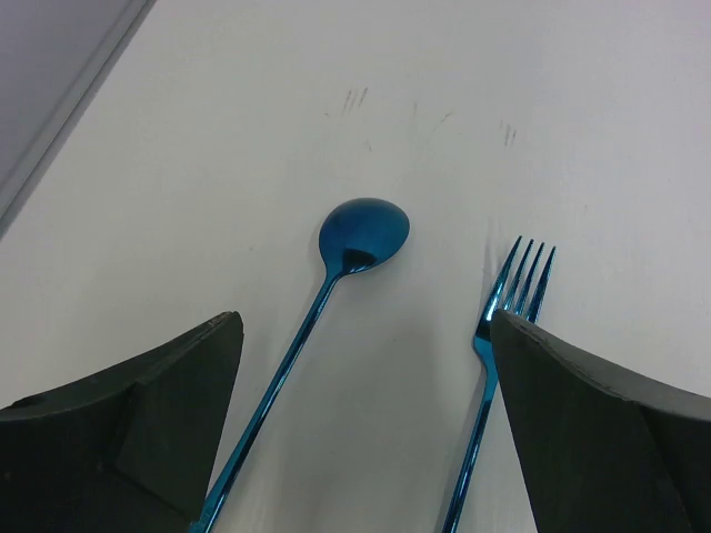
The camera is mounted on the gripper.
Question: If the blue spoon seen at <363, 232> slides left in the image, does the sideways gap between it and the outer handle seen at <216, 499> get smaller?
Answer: yes

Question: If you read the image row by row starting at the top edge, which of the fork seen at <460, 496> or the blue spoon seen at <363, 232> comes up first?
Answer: the blue spoon

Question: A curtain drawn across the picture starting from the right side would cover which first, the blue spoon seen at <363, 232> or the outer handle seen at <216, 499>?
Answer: the blue spoon

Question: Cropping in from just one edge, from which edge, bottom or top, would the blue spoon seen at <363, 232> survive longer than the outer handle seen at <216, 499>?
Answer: bottom

